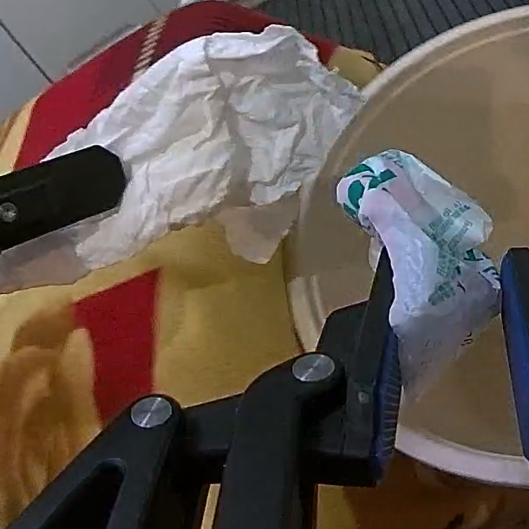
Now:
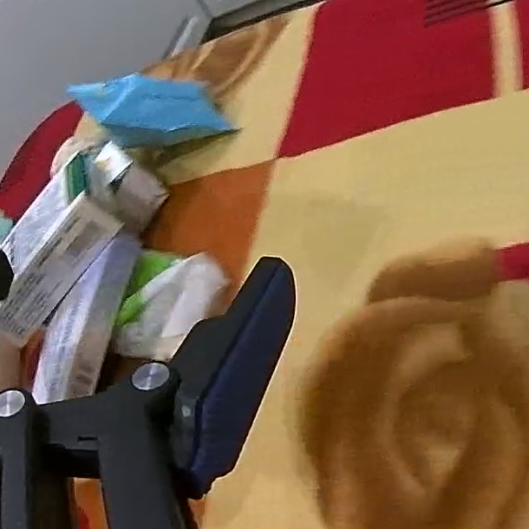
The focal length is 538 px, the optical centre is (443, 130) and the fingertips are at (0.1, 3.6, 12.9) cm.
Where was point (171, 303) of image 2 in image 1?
out of view
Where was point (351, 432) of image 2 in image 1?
[0, 457]
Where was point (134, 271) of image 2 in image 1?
out of view
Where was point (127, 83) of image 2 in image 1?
out of view
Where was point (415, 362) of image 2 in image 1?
[28, 400]
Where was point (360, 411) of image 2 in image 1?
[4, 440]
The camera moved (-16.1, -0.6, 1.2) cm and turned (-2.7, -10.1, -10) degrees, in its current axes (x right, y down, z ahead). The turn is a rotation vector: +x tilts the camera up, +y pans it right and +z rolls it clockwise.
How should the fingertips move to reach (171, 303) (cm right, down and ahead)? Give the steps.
In image 1: out of view, so can't triangulate
Estimated depth ≈ 21.8 cm
Right of the camera ≈ -12.7 cm
Down from the camera ≈ 8.0 cm
From the fingertips = (right, down, depth) - fingertips = (-12.7, 8.0, 21.8) - (0.1, 3.6, 12.9) = (-12.8, 4.4, 8.9) cm
Would the fingertips close on that exact spot? no
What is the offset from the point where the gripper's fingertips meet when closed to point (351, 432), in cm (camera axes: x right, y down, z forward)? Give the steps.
In image 1: (0, 457)
Lens distortion: too large to triangulate
Estimated depth ≈ 17.5 cm
Right of the camera ≈ -3.4 cm
Down from the camera ≈ 11.2 cm
From the fingertips = (right, down, depth) - fingertips = (-3.4, 11.2, 17.5) - (0.1, 3.6, 12.9) = (-3.5, 7.6, 4.6) cm
Would the fingertips close on that exact spot? no
